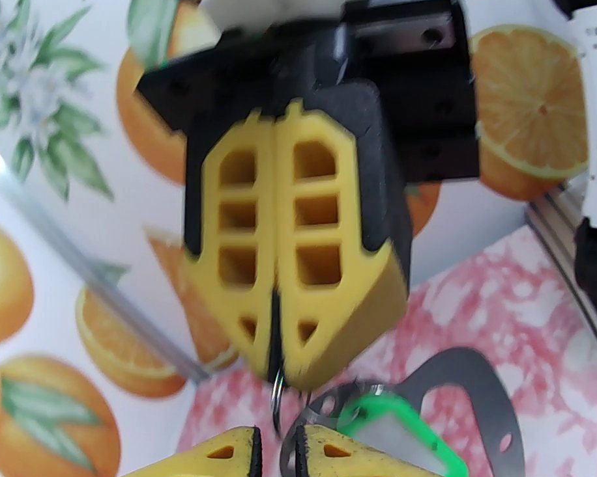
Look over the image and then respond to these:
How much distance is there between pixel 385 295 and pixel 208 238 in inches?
1.75

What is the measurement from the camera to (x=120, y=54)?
1.912ft

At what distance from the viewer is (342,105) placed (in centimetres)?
9.8

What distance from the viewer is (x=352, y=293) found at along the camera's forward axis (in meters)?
0.093

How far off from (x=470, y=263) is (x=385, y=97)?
0.574 metres

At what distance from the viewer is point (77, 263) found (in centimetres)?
76.6

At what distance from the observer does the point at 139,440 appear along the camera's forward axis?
2.304ft

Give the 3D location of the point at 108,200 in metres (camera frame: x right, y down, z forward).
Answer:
(-0.330, -0.066, 0.716)

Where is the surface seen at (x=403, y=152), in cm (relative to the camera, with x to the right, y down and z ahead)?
(3.4, -2.8, 13.8)

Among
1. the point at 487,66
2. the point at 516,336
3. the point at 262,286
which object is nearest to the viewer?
the point at 262,286

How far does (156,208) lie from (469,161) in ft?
2.137

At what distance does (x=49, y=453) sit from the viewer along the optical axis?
0.540 m

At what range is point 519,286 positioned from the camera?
0.535 metres

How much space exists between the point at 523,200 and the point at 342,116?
64.8 cm

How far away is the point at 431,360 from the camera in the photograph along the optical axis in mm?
547

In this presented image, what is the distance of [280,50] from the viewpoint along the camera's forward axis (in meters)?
0.108

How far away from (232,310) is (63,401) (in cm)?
68.4

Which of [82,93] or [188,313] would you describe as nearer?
[82,93]

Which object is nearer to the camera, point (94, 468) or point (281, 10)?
point (281, 10)

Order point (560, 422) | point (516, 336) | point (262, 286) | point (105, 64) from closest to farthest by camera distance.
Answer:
point (262, 286) < point (560, 422) < point (516, 336) < point (105, 64)

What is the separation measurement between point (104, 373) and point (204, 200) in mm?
742

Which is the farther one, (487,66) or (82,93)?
(82,93)

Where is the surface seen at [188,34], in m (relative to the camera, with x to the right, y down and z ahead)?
(-0.154, -0.290, 0.563)
